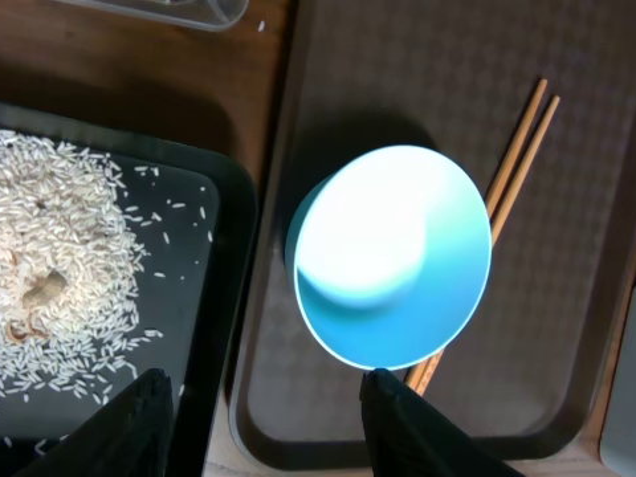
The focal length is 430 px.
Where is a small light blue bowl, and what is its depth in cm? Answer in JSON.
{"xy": [388, 231], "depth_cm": 26.6}
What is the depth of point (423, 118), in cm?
27.0
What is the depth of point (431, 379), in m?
0.301
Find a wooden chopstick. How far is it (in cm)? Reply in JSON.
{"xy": [501, 203], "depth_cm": 29.8}
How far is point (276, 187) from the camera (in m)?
0.243
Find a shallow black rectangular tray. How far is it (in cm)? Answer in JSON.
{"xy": [188, 305], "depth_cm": 24.2}
